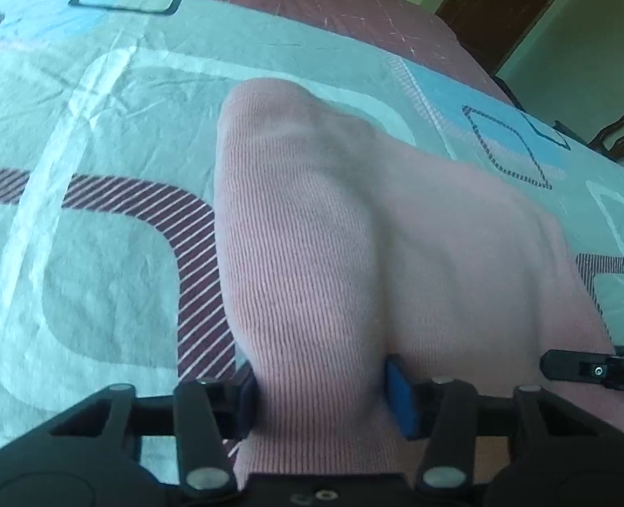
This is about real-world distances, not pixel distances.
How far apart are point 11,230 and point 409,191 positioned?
20.9 cm

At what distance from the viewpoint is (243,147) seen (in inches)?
7.05

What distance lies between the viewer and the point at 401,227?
197 mm

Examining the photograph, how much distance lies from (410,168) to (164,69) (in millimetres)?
183

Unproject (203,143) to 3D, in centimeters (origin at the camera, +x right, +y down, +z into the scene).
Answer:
(-6.3, -6.4, 22.3)

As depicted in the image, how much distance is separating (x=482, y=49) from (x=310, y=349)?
3506 millimetres

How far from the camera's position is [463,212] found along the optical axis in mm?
227

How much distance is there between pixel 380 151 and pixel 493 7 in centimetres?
323.8

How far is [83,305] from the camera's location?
14.6 centimetres

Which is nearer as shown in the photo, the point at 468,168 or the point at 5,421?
the point at 5,421

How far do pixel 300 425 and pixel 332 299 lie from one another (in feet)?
0.15

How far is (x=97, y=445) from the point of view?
6.2cm

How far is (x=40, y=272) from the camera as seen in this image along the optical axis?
0.476 feet

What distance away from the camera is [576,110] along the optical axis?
7.635 feet

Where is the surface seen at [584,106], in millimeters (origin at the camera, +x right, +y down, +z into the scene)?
(1942, -1084, 2257)

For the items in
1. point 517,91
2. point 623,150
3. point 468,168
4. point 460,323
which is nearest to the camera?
point 460,323

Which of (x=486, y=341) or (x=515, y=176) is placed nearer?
(x=486, y=341)

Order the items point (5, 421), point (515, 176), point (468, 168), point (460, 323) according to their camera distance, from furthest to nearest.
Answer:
point (515, 176) → point (468, 168) → point (460, 323) → point (5, 421)

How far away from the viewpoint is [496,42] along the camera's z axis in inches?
109.31

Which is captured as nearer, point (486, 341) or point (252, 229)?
point (252, 229)

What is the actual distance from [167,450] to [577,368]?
0.699 ft

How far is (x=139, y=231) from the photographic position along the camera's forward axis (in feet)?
0.58

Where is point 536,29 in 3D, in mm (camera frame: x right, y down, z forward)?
(1867, -1926, 2619)
